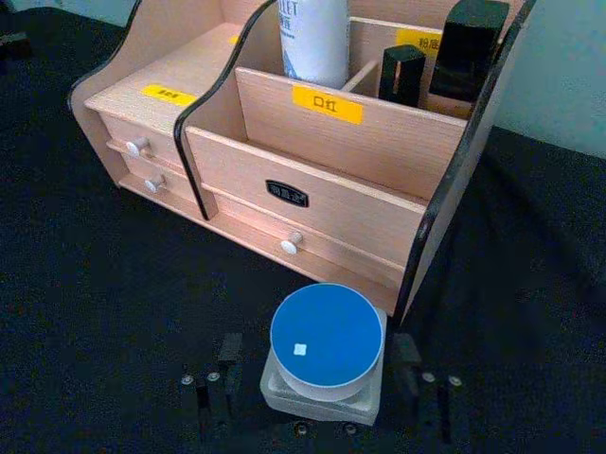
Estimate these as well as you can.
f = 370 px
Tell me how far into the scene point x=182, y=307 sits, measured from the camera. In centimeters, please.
Around 25.4 centimeters.

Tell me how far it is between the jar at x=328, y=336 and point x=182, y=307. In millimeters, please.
My estimate is 122 millimeters.

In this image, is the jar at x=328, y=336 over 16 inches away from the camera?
no

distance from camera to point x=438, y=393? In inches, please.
Roughly 5.1 inches.

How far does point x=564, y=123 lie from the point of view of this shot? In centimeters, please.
It's about 33.8 centimeters away.

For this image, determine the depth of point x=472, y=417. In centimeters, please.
Approximately 19.6 centimeters.

